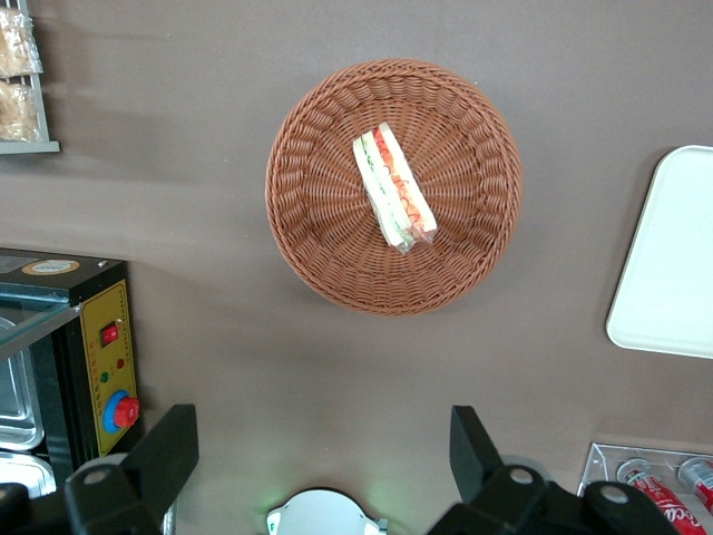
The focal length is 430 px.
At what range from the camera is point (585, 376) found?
608mm

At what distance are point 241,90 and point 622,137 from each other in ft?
1.501

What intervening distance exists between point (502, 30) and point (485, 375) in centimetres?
44.0

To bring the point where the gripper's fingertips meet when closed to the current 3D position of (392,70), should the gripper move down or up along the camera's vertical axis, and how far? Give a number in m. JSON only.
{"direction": "up", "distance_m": 0.263}

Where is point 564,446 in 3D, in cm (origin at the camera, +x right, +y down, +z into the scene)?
(30.8, 26.1, 64.7)

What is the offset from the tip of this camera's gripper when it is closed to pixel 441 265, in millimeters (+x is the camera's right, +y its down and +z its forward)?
(116, -62, 386)

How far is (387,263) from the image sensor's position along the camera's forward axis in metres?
0.563

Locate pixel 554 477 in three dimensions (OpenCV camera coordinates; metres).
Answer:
(0.302, 0.317, 0.666)

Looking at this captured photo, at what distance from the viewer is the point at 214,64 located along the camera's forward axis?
51.3 centimetres

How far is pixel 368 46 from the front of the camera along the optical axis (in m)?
0.496

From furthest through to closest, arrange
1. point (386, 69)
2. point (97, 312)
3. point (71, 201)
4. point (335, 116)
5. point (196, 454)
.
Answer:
point (71, 201)
point (97, 312)
point (335, 116)
point (386, 69)
point (196, 454)

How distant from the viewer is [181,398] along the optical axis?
0.668 meters

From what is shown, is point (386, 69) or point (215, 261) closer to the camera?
point (386, 69)

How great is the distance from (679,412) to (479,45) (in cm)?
57.5

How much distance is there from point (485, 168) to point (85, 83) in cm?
50.0

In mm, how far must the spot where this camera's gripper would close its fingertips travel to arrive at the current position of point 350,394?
497

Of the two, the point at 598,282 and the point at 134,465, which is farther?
the point at 598,282

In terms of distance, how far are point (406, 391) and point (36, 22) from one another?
26.12 inches

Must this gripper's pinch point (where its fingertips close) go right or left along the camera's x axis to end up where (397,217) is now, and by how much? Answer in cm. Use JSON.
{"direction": "right", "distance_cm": 5.0}

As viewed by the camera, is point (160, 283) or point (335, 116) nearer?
point (335, 116)

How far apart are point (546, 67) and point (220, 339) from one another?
0.551m

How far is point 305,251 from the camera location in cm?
54.4

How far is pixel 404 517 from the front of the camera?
71.2 cm

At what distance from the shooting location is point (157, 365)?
65.1 centimetres

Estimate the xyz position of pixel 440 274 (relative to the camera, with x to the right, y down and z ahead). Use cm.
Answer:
(10.2, 0.2, 54.5)

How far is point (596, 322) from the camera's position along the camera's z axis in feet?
1.907

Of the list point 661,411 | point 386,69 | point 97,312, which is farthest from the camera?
point 661,411
